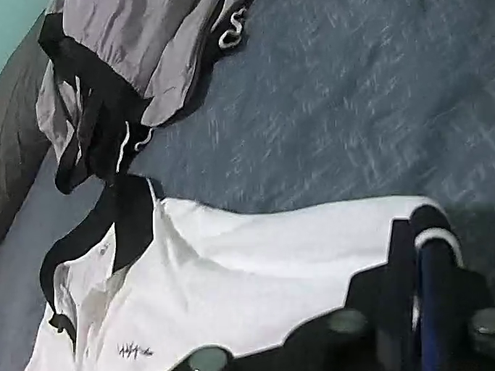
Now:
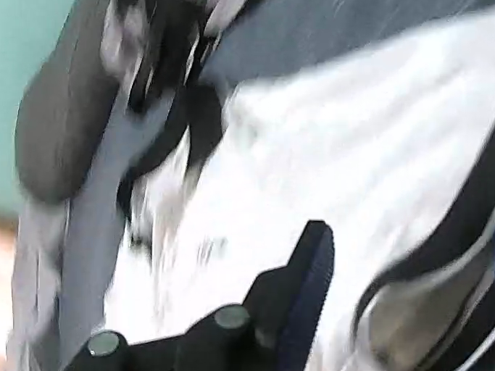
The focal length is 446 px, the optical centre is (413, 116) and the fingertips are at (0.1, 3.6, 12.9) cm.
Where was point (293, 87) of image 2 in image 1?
[221, 221]
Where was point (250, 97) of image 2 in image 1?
[178, 217]
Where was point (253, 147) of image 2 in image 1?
[179, 267]
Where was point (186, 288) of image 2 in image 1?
out of view
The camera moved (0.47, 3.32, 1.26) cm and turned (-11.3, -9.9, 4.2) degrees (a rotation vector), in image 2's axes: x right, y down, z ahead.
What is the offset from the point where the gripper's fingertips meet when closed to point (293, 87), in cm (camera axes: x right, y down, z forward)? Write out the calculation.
Match in image 1: (221, 221)
Lens distortion: too large to triangulate
Depth: about 26.1 cm
Right of the camera: about -7.2 cm
Down from the camera: about -1.7 cm
Offset = (right, down, depth) - fingertips = (-7.2, -1.7, 26.1) - (0.1, 3.6, 12.9) = (-7.3, -5.3, 13.2) cm
Between the fingers? no
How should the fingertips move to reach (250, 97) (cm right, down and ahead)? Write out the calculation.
Match in image 1: (178, 217)
Lens distortion: too large to triangulate
Depth: about 31.2 cm
Right of the camera: about -12.0 cm
Down from the camera: about -1.4 cm
Offset = (right, down, depth) - fingertips = (-12.0, -1.4, 31.2) - (0.1, 3.6, 12.9) = (-12.1, -5.0, 18.3) cm
Between the fingers? no
